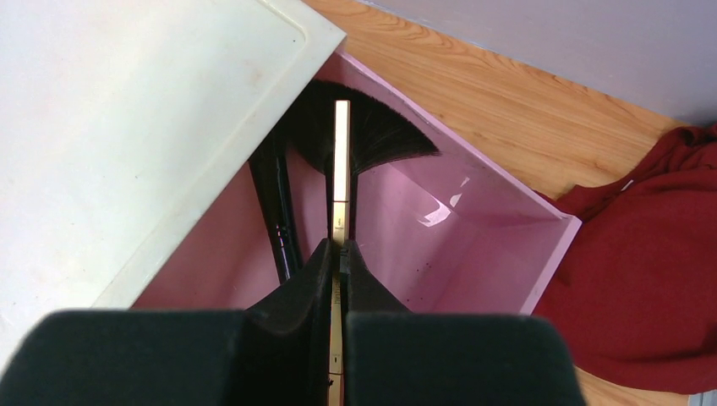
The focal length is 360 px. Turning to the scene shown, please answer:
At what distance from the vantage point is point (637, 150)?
414mm

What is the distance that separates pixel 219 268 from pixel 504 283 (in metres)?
0.137

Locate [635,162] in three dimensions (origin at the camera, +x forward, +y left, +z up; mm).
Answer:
(412, -320, 43)

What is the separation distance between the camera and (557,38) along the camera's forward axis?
0.363 m

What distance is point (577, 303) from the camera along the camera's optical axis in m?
0.352

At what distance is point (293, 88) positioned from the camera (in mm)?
127

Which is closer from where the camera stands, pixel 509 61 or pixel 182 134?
pixel 182 134

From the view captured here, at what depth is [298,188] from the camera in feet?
0.645

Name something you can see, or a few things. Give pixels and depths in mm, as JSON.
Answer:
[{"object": "black fan brush", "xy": [372, 135], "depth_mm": 164}, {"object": "thin gold pencil", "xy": [342, 161], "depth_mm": 136}, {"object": "black stick", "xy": [277, 202], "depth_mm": 182}]

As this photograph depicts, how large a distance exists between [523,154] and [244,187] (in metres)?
0.322

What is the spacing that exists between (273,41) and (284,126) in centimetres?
5.1

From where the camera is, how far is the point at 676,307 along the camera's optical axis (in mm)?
385

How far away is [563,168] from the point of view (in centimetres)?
40.0

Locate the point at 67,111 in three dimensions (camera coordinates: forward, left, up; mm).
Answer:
(119, 95, 30)

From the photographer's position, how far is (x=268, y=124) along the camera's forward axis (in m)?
0.124

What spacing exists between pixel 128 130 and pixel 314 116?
0.258 feet

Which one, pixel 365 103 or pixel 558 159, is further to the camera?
pixel 558 159

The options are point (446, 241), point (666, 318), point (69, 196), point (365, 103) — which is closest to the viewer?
point (69, 196)
